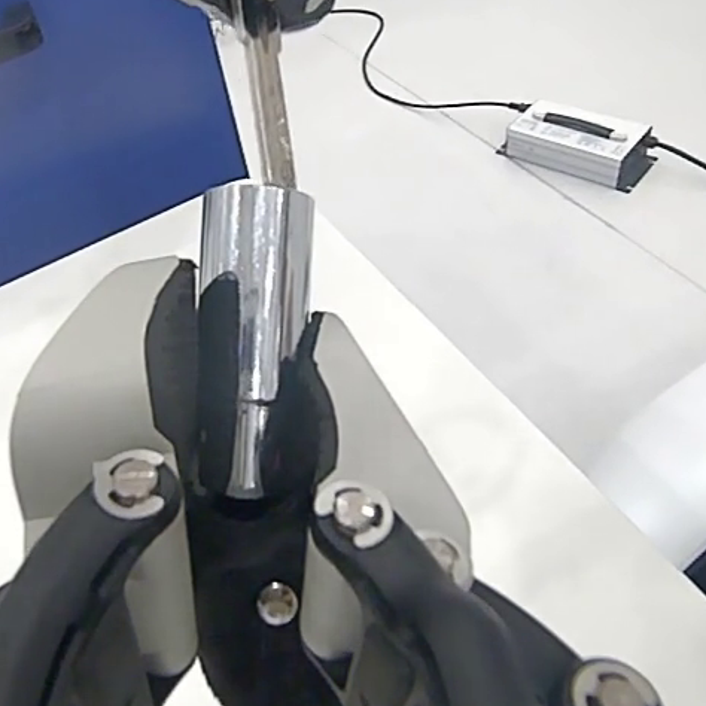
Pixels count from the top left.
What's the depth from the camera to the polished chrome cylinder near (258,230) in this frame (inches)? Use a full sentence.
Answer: The estimated depth of the polished chrome cylinder near (258,230) from the camera is 4.5 inches.
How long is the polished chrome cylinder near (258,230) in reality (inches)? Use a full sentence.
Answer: The true length of the polished chrome cylinder near (258,230), not its pixel size, is 1.9 inches.
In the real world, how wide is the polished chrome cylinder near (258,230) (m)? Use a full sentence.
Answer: The real-world width of the polished chrome cylinder near (258,230) is close to 0.015 meters.
